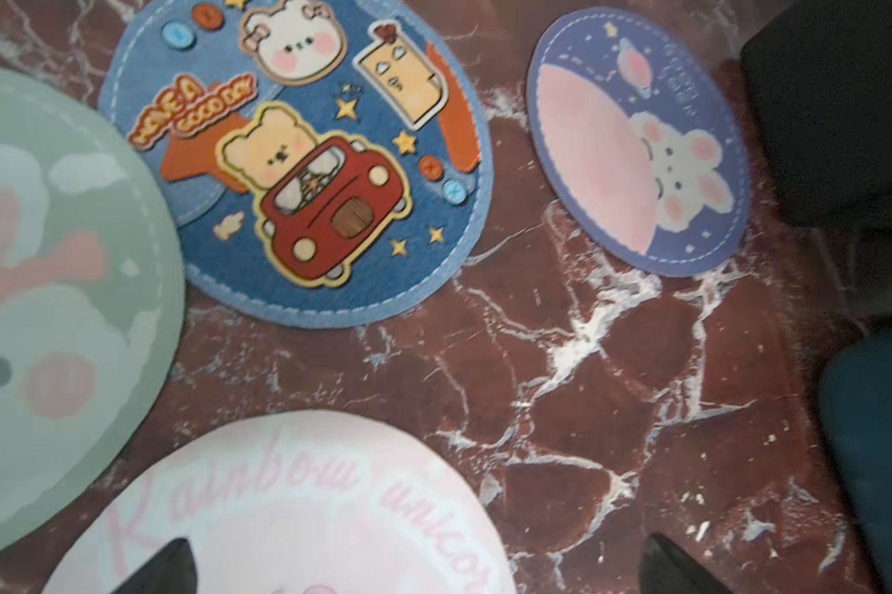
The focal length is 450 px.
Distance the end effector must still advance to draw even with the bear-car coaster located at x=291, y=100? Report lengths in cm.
Looks like 17.0 cm.
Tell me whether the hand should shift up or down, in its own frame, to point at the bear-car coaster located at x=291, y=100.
Shift up.
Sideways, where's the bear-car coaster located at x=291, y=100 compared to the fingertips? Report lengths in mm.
From here, 60 mm left.
